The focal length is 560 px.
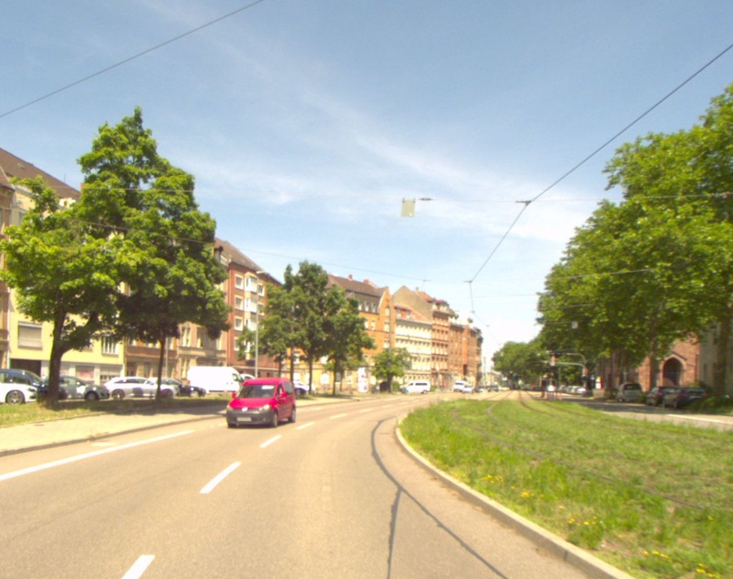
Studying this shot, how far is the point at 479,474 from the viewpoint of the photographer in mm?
9434

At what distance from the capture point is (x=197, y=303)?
23122 millimetres

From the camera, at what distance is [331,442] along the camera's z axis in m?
14.9

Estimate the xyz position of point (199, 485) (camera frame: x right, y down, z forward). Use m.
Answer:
(-2.72, 3.12, 8.39)

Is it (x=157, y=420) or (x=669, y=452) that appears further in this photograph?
(x=157, y=420)

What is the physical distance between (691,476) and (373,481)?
16.5ft

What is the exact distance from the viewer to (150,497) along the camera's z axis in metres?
7.37

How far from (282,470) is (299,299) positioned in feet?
107

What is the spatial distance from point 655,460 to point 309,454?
6644 mm

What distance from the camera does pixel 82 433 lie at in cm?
1520

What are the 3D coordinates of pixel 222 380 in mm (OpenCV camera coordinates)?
(-11665, 7051, 43055)

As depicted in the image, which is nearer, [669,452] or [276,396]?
[669,452]

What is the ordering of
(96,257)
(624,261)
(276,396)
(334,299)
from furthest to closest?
(334,299) → (624,261) → (276,396) → (96,257)

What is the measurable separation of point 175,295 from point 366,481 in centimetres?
1711

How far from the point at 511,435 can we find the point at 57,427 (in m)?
13.6

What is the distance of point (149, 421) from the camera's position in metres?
20.0

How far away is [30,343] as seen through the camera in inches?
1474

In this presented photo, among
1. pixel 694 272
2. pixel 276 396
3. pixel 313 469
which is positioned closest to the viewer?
pixel 313 469

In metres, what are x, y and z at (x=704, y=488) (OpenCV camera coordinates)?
(4.87, 3.04, 9.34)

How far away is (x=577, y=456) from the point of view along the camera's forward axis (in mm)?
11929

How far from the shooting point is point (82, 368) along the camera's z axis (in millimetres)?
42792

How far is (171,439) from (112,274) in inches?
324

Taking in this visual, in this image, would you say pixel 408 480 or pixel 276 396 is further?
pixel 276 396
